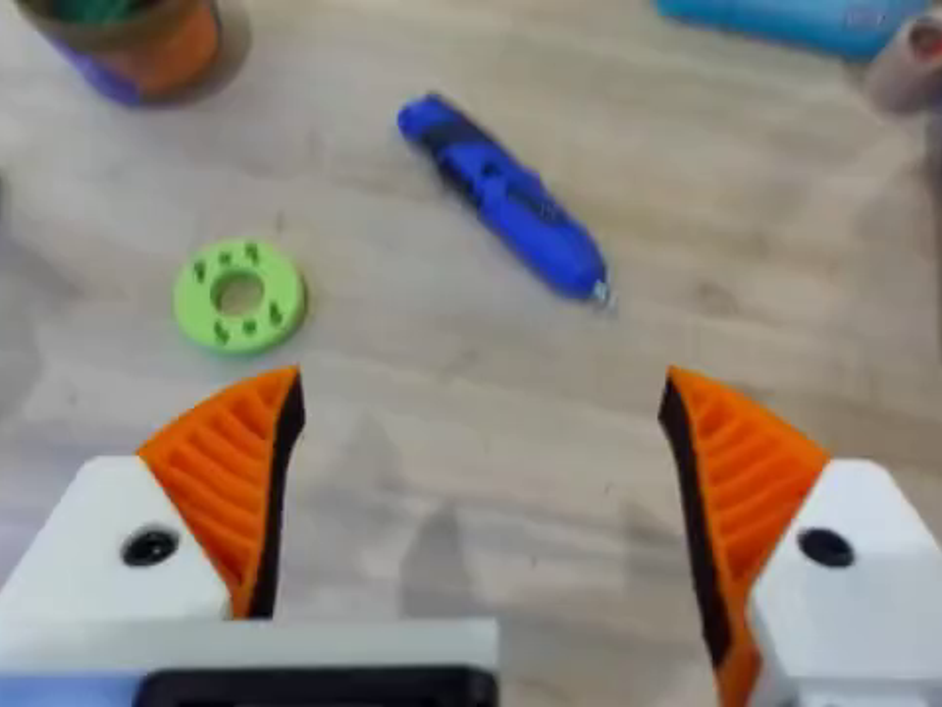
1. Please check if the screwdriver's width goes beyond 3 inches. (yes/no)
no
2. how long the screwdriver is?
about 8.4 inches
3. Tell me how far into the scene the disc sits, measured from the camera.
about 20.8 inches
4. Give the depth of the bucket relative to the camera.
about 19.8 inches
